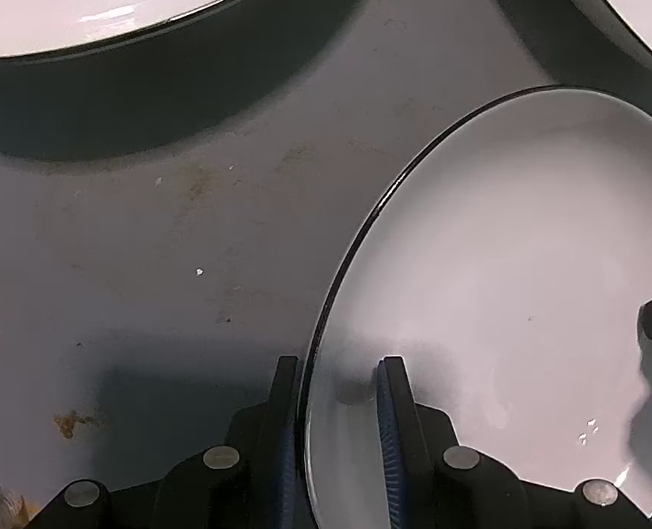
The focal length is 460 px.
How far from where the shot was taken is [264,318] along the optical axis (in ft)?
0.44

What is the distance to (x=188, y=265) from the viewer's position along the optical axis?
0.13 meters

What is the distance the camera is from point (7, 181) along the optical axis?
0.364 feet

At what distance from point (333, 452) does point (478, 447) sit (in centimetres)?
5.1

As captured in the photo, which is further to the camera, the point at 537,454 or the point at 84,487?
the point at 537,454

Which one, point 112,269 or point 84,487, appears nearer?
point 84,487

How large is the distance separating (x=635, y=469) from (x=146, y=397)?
173mm

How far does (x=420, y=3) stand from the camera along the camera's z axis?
13.3cm

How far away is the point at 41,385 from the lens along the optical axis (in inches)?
4.75

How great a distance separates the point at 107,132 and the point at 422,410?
0.11 meters

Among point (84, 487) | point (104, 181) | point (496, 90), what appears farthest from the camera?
point (496, 90)

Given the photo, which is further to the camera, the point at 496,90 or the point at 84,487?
the point at 496,90

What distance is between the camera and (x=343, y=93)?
132 mm

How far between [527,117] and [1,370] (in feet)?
0.55

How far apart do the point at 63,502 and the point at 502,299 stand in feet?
0.39

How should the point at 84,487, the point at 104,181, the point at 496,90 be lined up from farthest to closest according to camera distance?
the point at 496,90, the point at 104,181, the point at 84,487

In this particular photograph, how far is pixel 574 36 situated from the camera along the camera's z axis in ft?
0.49

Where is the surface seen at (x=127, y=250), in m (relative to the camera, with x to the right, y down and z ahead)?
(-0.056, -0.004, 0.123)

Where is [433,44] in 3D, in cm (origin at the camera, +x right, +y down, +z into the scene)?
(3.5, -7.2, 13.6)

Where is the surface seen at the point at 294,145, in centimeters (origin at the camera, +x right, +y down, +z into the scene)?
(-0.9, -3.4, 13.0)

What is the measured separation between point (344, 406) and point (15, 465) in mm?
116

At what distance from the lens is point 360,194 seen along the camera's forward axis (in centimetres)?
13.7

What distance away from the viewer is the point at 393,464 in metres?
0.08
